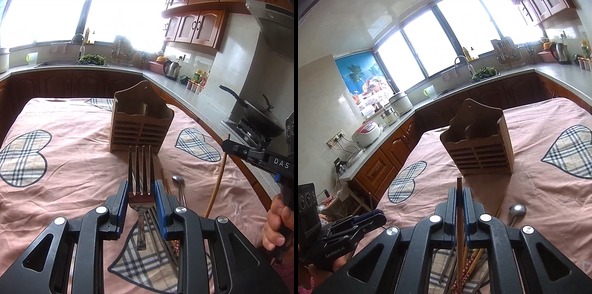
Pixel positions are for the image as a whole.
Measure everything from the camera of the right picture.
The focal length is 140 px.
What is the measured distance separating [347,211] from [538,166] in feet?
4.588

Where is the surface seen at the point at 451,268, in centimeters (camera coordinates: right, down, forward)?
(0.5, 22.1, 18.4)

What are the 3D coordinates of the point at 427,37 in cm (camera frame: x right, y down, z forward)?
(-31.2, -171.2, 166.7)

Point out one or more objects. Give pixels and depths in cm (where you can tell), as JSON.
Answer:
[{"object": "wooden slatted utensil holder", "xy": [480, 151], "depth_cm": 30.3}, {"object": "spoon", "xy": [516, 210], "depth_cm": 21.4}, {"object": "wooden chopstick", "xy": [458, 215]}]

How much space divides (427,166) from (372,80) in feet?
7.164

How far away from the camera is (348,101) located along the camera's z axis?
4.630 feet

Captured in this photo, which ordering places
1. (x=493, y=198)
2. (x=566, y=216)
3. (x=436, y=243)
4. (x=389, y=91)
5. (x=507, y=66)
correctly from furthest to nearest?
(x=389, y=91)
(x=507, y=66)
(x=493, y=198)
(x=566, y=216)
(x=436, y=243)

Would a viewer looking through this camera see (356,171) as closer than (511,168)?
No

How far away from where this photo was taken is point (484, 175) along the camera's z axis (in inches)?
13.44

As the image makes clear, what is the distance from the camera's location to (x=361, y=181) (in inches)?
36.91

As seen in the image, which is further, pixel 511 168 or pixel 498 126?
pixel 511 168

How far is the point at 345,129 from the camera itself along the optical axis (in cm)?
133.2

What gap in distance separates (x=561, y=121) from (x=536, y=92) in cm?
96.1

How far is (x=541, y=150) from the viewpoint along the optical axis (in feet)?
0.997

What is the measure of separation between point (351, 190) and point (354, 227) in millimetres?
1098

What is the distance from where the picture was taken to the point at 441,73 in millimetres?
1793

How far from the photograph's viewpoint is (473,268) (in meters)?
0.163

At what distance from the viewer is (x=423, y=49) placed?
1.811 metres
